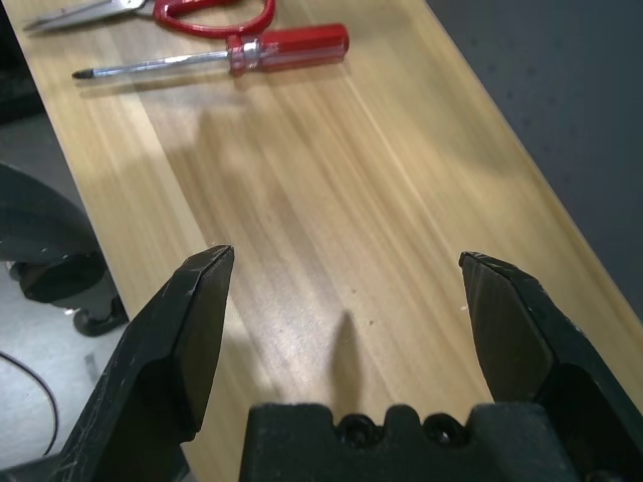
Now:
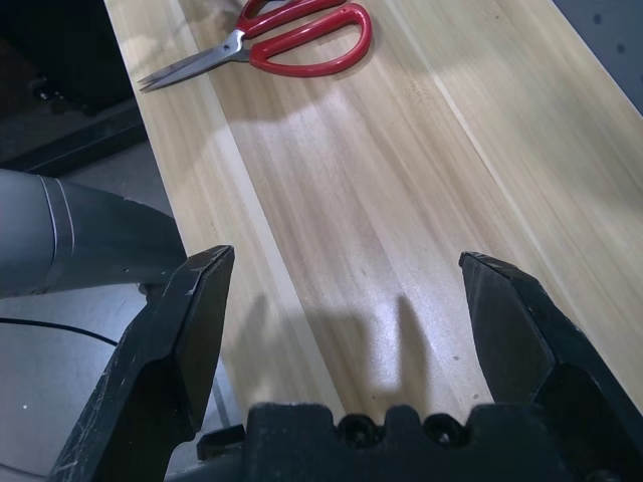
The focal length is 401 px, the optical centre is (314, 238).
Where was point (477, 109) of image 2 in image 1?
[368, 81]
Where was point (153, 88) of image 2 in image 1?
[41, 33]
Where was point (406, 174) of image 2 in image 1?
[309, 131]
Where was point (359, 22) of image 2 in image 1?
out of view
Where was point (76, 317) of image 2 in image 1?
out of view
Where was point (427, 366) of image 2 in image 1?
[332, 298]
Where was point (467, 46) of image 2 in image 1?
[358, 27]
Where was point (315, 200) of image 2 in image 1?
[224, 152]
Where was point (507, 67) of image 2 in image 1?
[391, 49]
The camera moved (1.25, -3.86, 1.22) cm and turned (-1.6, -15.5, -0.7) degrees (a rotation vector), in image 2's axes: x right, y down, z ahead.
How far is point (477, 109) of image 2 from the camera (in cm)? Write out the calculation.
Same point in image 1: (368, 81)
Lens distortion: small
With the camera's turn undone = (368, 81) rotated by (1.6, 15.5, 0.7) degrees = (489, 56)
Shift in y = 56 - 109 = -53 px
Pixels from centre = 56 - 238 = -182 px
Depth = (focal length * move down - pixels from centre * move ahead) / shift = (401 * (-3.86) - (-182) * 1.22) / (-53) = (-1547.86 - (-222.04)) / (-53) = -1325.82 / (-53) = 25.0 cm
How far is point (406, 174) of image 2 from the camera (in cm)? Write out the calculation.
Same point in image 1: (309, 131)
Lens distortion: small
With the camera's turn undone = (309, 131) rotated by (1.6, 15.5, 0.7) degrees = (422, 116)
Shift in y = 116 - 174 = -58 px
Pixels from centre = 116 - 238 = -122 px
Depth = (focal length * move down - pixels from centre * move ahead) / shift = (401 * (-3.86) - (-122) * 1.22) / (-58) = (-1547.86 - (-148.84)) / (-58) = -1399.02 / (-58) = 24.1 cm
